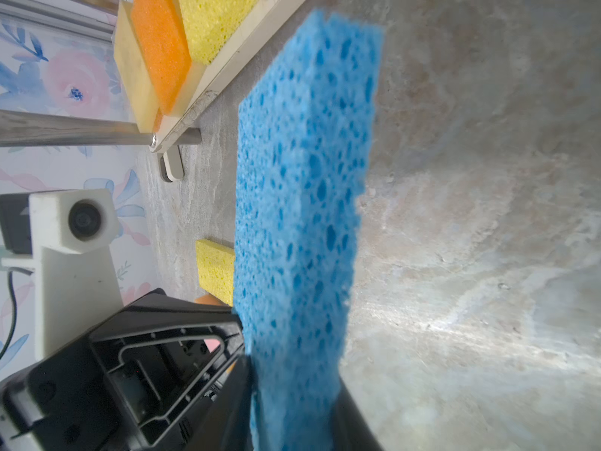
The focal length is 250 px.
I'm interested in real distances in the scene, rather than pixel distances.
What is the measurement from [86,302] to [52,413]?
1.99 inches

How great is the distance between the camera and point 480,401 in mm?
179

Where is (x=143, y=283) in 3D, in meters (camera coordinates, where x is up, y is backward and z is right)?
(-0.145, -0.643, -0.417)

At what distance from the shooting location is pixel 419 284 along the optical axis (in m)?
0.19

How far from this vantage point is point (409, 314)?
0.660 feet

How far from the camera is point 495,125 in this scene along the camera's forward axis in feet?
0.49

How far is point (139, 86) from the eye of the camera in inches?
10.56

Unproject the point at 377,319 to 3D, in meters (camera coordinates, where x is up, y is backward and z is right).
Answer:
(-0.075, -0.220, 0.065)

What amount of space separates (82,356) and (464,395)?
0.777 feet

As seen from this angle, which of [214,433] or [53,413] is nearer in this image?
[214,433]

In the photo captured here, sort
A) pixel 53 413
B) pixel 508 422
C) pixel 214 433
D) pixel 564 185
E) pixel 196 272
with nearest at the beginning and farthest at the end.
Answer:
pixel 214 433, pixel 53 413, pixel 564 185, pixel 508 422, pixel 196 272

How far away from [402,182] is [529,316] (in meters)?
0.10

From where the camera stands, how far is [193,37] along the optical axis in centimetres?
19.2

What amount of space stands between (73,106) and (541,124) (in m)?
0.79

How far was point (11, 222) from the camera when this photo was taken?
0.385 ft

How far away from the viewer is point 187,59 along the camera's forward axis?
0.20 metres

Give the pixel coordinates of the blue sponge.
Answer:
(301,195)

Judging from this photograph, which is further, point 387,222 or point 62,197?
point 387,222
